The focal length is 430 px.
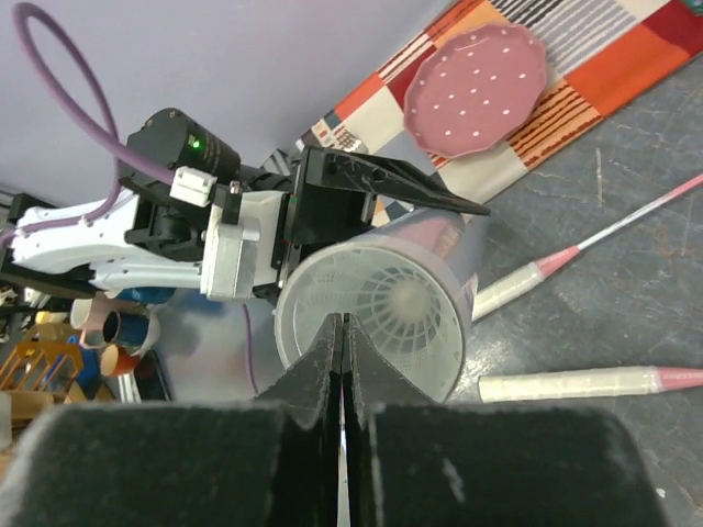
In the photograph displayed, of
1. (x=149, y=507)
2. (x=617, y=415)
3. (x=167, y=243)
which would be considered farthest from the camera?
(x=617, y=415)

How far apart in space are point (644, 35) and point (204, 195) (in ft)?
1.72

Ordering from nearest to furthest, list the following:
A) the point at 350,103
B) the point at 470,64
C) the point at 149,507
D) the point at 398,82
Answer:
the point at 149,507 → the point at 470,64 → the point at 398,82 → the point at 350,103

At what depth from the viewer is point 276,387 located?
8.6cm

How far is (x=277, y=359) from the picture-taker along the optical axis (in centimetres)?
67.0

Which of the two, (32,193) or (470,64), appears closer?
(470,64)

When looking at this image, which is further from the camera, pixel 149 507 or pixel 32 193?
pixel 32 193

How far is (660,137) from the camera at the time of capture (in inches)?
17.32

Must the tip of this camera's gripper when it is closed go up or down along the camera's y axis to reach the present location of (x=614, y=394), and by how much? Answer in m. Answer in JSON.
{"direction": "down", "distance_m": 0.100}

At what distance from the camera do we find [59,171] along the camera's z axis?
688 millimetres

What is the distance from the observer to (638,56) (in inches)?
18.50

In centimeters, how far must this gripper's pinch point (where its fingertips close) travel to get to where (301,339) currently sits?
4.4

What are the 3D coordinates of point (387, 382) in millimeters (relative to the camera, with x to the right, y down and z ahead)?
(8, 24, 88)

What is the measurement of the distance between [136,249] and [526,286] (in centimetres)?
40.4

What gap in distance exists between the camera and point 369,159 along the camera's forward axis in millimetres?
284

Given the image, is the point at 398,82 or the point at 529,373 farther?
the point at 398,82

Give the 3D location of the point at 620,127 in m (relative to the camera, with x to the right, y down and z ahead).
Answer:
(0.297, -0.150, 0.466)

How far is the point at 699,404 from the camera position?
37.0 centimetres

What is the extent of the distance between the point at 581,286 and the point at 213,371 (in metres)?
0.59

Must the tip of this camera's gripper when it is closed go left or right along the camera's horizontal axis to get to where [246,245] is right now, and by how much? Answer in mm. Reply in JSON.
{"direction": "left", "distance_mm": 51}

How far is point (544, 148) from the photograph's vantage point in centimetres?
49.9

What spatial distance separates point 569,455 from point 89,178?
2.743 ft

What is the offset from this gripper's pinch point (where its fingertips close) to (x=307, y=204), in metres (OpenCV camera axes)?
(-0.024, -0.057, 0.115)

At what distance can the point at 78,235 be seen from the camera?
1.356 ft

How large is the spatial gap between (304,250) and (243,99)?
529mm

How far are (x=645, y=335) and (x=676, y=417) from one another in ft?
0.24

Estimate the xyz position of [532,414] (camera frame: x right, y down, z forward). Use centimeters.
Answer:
(1.5, 1.2, 3.4)
